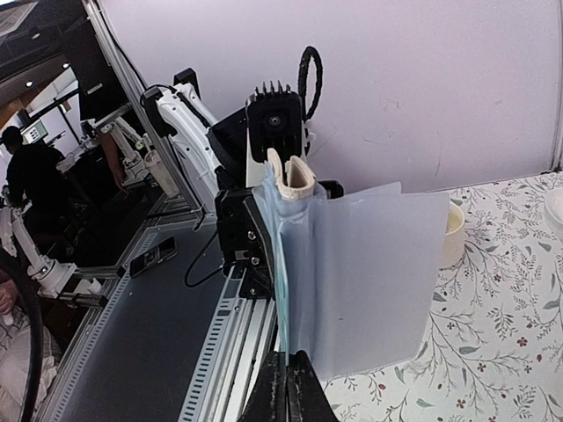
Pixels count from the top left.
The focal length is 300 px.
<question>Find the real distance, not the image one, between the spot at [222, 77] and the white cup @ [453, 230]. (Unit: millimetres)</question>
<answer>Around 570 millimeters</answer>
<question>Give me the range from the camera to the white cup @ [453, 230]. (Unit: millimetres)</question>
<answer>Around 467 millimeters</answer>
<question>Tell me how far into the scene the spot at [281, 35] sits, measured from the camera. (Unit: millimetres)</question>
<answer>Around 543 millimeters</answer>
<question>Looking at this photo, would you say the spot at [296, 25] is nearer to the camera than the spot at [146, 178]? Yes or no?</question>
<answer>Yes</answer>
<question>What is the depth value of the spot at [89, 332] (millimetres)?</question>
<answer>Around 639 millimeters</answer>
